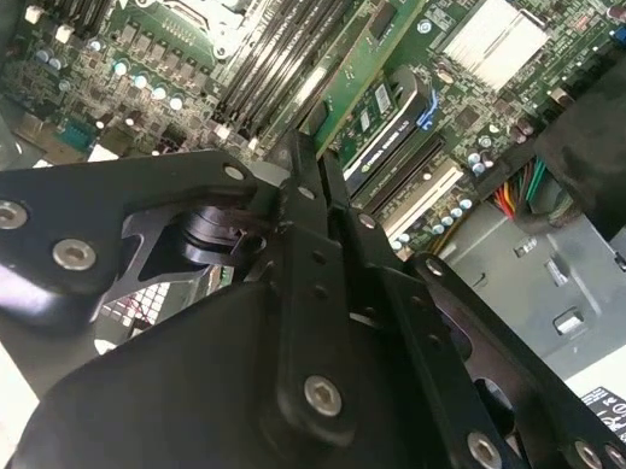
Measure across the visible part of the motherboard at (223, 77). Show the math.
True size: about 37.4 cm
Edges: (0, 77), (579, 77)
Apparent size = 579 - 0 = 579 px
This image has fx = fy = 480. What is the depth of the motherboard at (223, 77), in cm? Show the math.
Distance = focal length * true size / apparent size = 480 * 37.4 / 579 = 31.0 cm
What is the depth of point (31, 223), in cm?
7.5
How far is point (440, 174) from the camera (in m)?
0.319
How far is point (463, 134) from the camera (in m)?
0.314
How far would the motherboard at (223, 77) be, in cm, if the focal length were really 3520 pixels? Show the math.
Distance = focal length * true size / apparent size = 3520 * 37.4 / 579 = 227.4 cm
